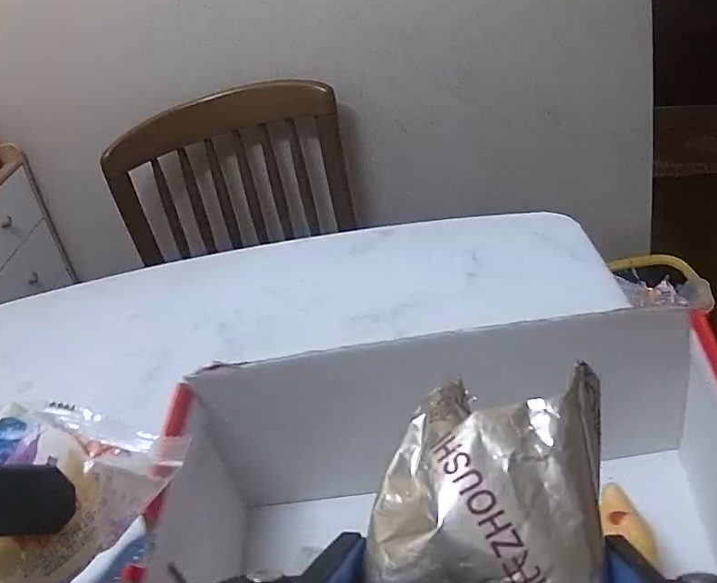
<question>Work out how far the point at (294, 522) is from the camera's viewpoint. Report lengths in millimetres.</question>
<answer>394 millimeters.</answer>
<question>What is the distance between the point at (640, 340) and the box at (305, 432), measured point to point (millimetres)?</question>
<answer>191 millimeters.</answer>
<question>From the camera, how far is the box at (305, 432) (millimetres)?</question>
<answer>375 millimeters.</answer>
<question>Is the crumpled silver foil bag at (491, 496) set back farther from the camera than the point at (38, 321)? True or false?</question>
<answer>False.</answer>
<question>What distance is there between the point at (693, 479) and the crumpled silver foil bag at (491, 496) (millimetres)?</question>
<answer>283 millimeters.</answer>
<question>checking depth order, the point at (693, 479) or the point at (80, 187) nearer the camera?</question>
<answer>The point at (693, 479).</answer>
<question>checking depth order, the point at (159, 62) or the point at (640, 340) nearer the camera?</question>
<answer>The point at (640, 340).</answer>
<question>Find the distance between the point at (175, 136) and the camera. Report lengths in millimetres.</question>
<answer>1217 millimeters.</answer>
